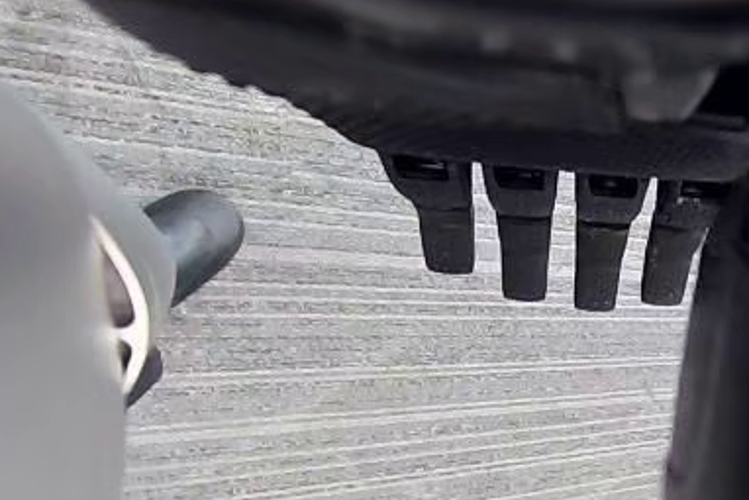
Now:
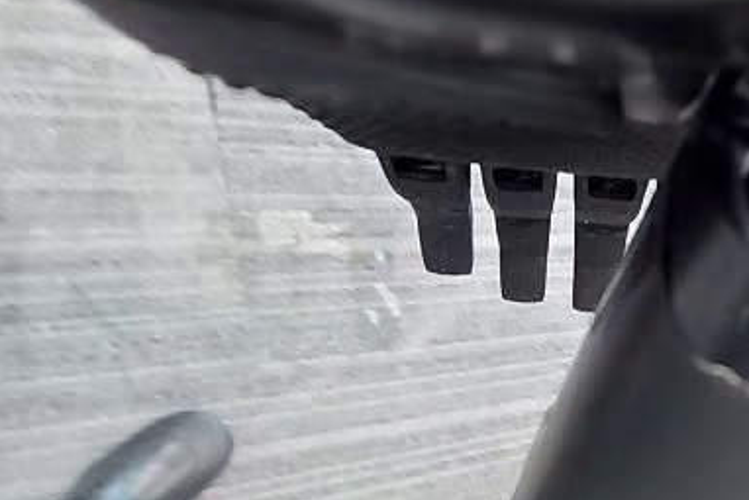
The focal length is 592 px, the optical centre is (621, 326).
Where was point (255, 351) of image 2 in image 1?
[294, 161]
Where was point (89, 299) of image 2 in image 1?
[140, 73]
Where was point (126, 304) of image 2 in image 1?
[175, 87]
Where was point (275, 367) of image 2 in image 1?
[311, 181]
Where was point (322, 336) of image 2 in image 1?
[359, 160]
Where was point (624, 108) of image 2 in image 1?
on the gripper
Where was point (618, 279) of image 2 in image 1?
on the gripper
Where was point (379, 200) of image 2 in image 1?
hidden
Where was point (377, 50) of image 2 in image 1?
on the gripper
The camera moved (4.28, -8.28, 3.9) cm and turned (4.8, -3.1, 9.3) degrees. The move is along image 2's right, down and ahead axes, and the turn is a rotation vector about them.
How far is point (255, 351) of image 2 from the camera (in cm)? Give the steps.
Same point in image 1: (294, 161)
Lens distortion: small
With the camera's turn undone = (294, 161) rotated by (-4.8, 3.1, -9.3) degrees = (322, 267)
Disparity in y = 267 − 351 = -84 px
Pixels from centre = 267 − 326 = -59 px
Depth = (focal length × move down − pixels from centre × move ahead) / disparity = (592 × (-8.28) − (-59) × 3.9) / (-84) = (-4901.76 − (-230.1)) / (-84) = -4671.66 / (-84) = 55.6 cm
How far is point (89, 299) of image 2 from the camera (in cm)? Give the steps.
Same point in image 1: (140, 73)
Lens distortion: small
With the camera's turn undone = (140, 73) rotated by (-4.8, 3.1, -9.3) degrees = (174, 211)
Disparity in y = 211 − 299 = -88 px
Pixels from centre = 211 − 326 = -115 px
Depth = (focal length × move down − pixels from centre × move ahead) / disparity = (592 × (-8.28) − (-115) × 3.9) / (-88) = (-4901.76 − (-448.5)) / (-88) = -4453.26 / (-88) = 50.6 cm
